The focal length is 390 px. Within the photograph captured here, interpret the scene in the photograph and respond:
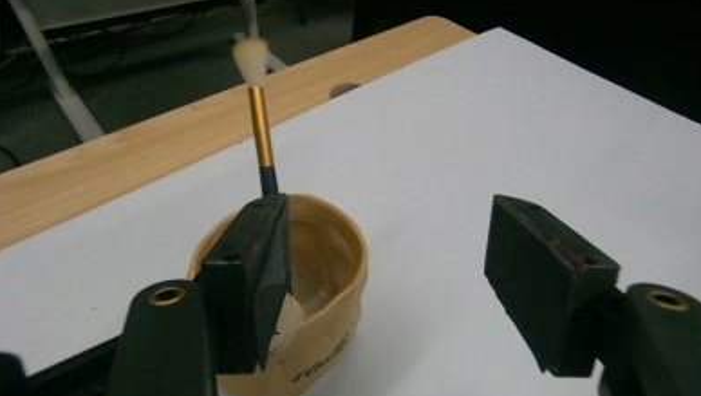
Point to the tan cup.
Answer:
[324, 288]

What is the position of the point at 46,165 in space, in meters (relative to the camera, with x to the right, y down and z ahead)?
(-0.252, -0.027, 0.321)

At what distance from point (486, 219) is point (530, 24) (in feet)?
2.256

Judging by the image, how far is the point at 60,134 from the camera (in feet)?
4.382

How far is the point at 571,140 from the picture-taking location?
37.5 centimetres

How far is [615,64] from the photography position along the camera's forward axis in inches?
26.46

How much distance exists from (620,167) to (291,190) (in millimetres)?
297

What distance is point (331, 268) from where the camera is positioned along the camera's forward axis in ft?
0.697

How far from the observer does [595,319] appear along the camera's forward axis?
0.071 meters

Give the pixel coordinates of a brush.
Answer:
(259, 125)

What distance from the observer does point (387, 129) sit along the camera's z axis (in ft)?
1.188

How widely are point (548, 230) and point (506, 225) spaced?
12mm

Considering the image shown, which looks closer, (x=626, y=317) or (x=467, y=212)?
(x=626, y=317)

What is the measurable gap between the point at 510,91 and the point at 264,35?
1.739 meters

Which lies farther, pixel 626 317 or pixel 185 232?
pixel 185 232

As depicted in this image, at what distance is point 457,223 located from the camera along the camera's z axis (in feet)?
0.964

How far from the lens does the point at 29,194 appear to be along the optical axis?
0.982 ft

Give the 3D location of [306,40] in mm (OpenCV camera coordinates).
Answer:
(-216, -765, 1915)

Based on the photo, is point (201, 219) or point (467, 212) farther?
point (467, 212)
